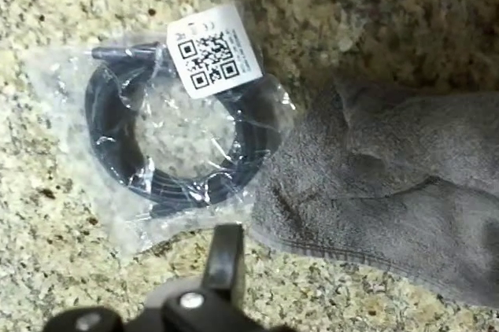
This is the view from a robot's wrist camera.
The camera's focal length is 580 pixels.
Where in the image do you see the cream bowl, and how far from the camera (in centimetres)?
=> I can't answer that: there isn't a cream bowl in the photo.
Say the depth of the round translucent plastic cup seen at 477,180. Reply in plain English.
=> I can't see the round translucent plastic cup here.
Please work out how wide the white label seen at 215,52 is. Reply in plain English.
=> From the image, the width of the white label seen at 215,52 is estimated at 5.1 cm.
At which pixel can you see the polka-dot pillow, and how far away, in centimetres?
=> I can't see the polka-dot pillow here.
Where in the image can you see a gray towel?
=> 498,151
